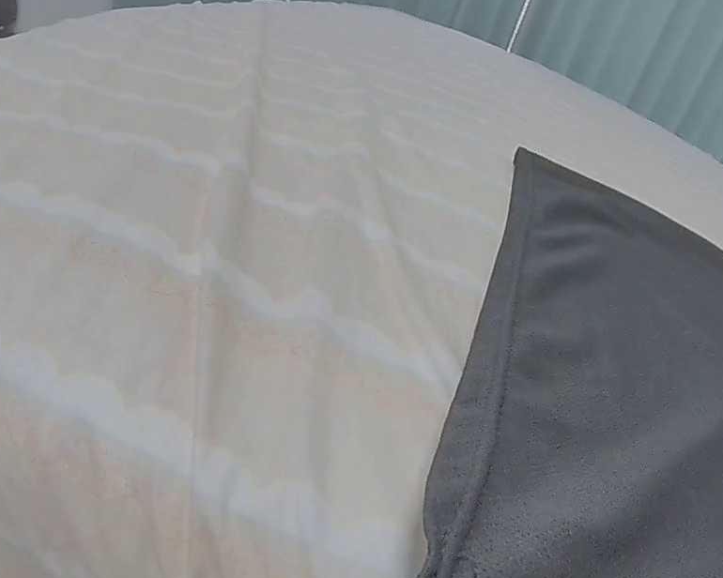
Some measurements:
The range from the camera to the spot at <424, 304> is 214 mm.
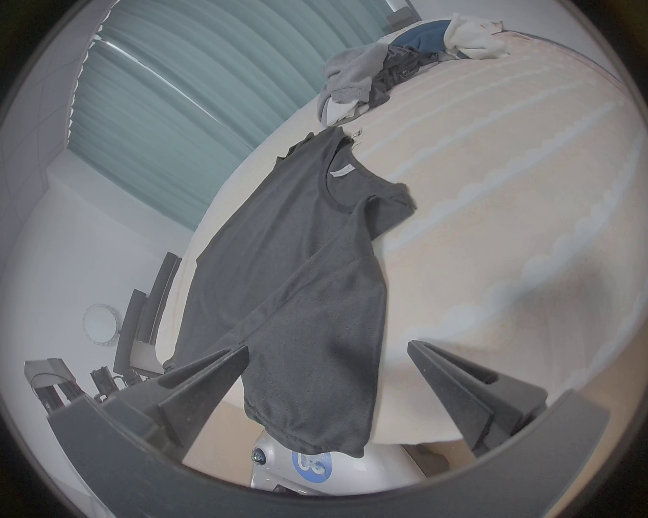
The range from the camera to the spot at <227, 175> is 1639 mm.
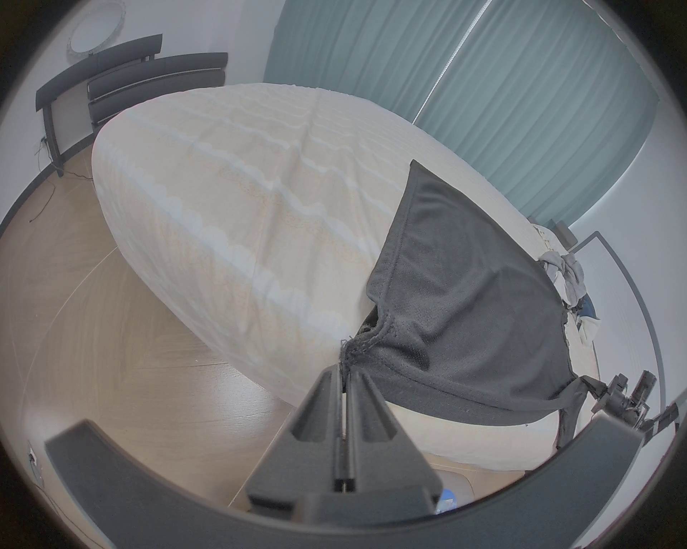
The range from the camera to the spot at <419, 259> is 167 mm.
